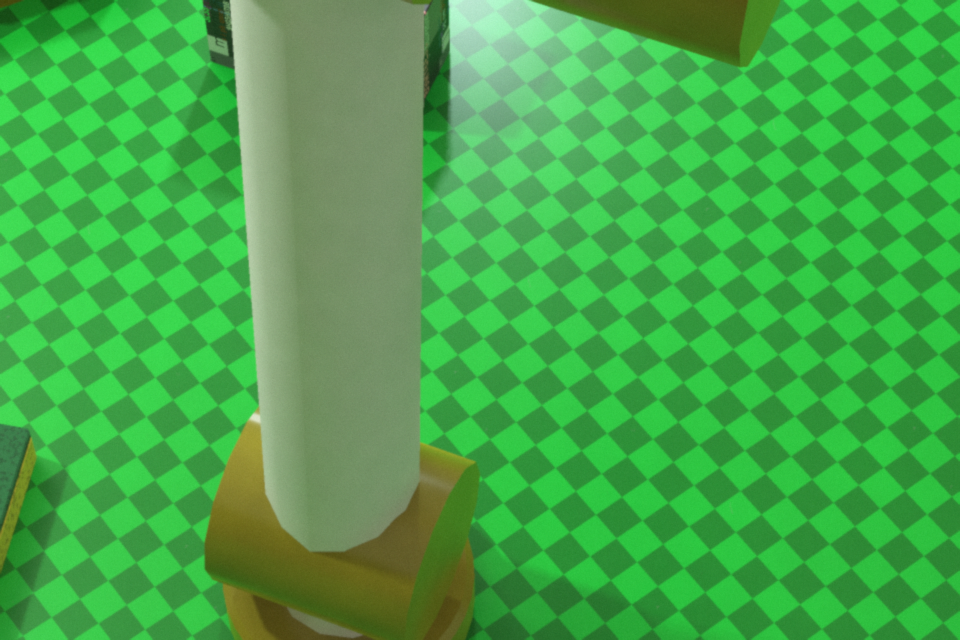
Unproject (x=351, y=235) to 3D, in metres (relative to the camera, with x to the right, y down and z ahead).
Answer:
(-0.055, -0.036, 1.245)

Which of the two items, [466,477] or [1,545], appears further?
[1,545]

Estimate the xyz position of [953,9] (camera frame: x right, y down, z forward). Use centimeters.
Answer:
(29.0, -19.0, 179.5)

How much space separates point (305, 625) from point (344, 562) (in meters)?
0.10

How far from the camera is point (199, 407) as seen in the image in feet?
5.42

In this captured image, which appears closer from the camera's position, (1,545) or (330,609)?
(330,609)

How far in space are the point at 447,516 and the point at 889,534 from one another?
0.28m

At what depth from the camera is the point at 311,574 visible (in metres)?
1.47

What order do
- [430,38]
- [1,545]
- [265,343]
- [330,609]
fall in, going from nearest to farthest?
[265,343], [330,609], [1,545], [430,38]

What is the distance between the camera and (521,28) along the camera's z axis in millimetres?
1789

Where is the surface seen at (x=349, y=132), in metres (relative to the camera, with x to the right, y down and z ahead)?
(-0.053, -0.076, 1.188)

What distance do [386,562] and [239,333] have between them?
10.48 inches

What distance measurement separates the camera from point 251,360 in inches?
65.68

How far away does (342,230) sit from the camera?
124.1 cm

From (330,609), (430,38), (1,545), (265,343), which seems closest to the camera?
(265,343)

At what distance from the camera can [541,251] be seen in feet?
5.59

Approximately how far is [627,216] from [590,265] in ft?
0.13

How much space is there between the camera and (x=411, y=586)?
4.769 feet

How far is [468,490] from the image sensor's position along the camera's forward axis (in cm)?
150.8

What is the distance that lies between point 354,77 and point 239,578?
16.09 inches

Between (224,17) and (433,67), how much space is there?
12.8 cm

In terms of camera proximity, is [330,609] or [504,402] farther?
[504,402]

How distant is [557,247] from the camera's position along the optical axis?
5.600 ft
